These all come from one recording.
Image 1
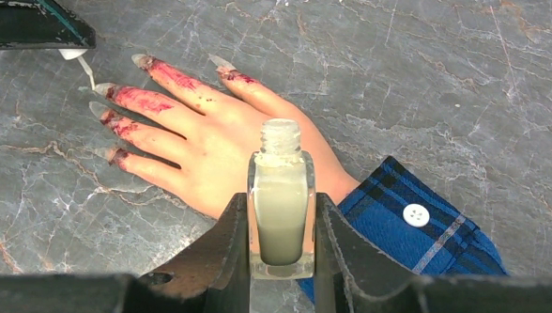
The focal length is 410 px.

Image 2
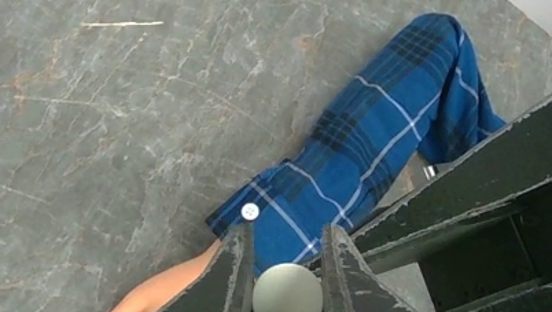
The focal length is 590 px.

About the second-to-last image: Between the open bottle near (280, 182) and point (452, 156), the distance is 18.1 centimeters.
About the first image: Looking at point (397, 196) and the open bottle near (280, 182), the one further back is point (397, 196).
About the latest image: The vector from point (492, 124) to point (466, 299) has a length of 38.1 centimeters.
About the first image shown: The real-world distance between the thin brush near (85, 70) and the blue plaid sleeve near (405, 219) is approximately 23.9 centimeters.
